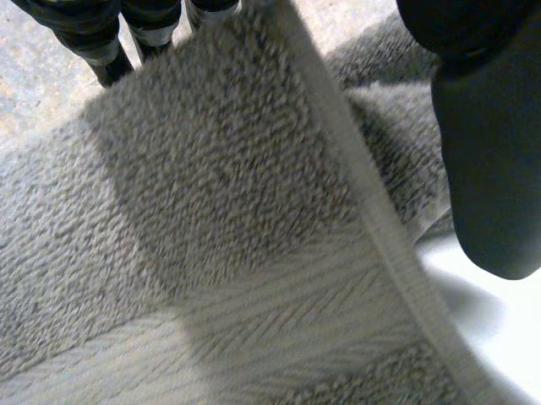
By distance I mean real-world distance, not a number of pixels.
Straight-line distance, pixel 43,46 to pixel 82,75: 6.0 cm.
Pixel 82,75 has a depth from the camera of 52.5 cm.
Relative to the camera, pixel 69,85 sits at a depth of 52.3 cm.
